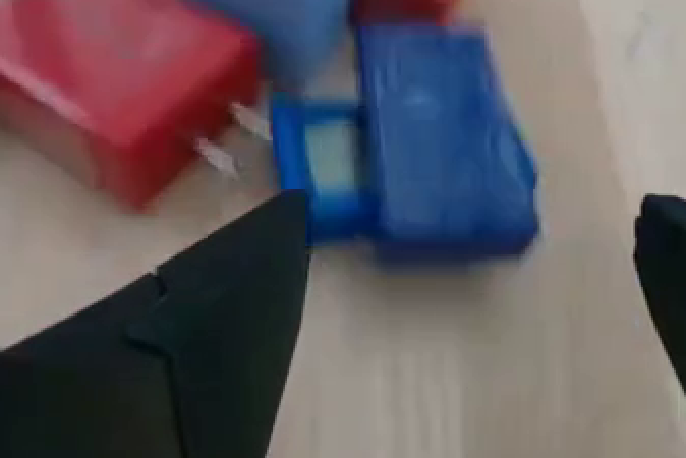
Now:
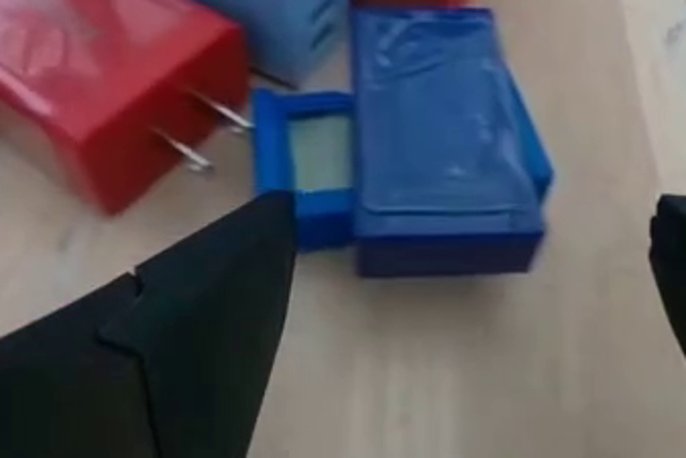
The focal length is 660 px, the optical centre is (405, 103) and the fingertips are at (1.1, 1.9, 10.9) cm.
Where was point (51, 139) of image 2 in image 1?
[89, 145]
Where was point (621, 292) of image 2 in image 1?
[598, 279]
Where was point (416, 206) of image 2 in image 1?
[432, 211]
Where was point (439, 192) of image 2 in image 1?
[451, 197]
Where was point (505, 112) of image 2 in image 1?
[504, 124]
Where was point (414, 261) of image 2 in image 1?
[428, 254]
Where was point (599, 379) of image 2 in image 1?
[582, 361]
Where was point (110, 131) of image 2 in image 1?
[147, 138]
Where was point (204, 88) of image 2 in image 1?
[229, 97]
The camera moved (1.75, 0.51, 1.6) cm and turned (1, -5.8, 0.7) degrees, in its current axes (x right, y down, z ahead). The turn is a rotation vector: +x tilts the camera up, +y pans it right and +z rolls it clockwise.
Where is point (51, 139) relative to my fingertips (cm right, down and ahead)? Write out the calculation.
Same point in image 1: (89, 145)
Lens distortion: small
With the camera's turn undone = (89, 145) rotated by (-1, 5.8, -0.7) degrees = (168, 158)
Shift in x = 168 − 51 = 117 px
Pixels from centre = 168 − 405 = -237 px
Depth = (focal length × move right − pixels from centre × move ahead) / shift = (660 × 1.75 − (-237) × 1.6) / 117 = (1155 − (-379.2)) / 117 = 1534.2 / 117 = 13.1 cm
Right of the camera = (x − centre x) × depth / focal length = (51 − 405) × 13.1 / 660 = -7.0 cm
Down from the camera = (y − centre y) × depth / focal length = (139 − 103) × 13.1 / 660 = 0.7 cm
From the fingertips = (right, down, depth) − fingertips = (-7.0, 0.7, 13.1) − (1.1, 1.9, 10.9) = (-8.1, -1.2, 2.2) cm
If I closed now, would that point be between the fingertips? no
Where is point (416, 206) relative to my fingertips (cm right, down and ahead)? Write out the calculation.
Same point in image 1: (432, 211)
Lens distortion: small
With the camera's turn undone = (432, 211) rotated by (-1, 5.8, -0.7) degrees = (501, 223)
Shift in x = 501 − 416 = 85 px
Pixels from centre = 501 − 405 = 96 px
Depth = (focal length × move right − pixels from centre × move ahead) / shift = (660 × 1.75 − 96 × 1.6) / 85 = (1155 − 153.6) / 85 = 1001.4 / 85 = 11.8 cm
Right of the camera = (x − centre x) × depth / focal length = (416 − 405) × 11.8 / 660 = 0.2 cm
Down from the camera = (y − centre y) × depth / focal length = (206 − 103) × 11.8 / 660 = 1.8 cm
From the fingertips = (right, down, depth) − fingertips = (0.2, 1.8, 11.8) − (1.1, 1.9, 10.9) = (-0.9, -0.1, 0.9) cm
If I closed now, would that point be between the fingertips? maybe
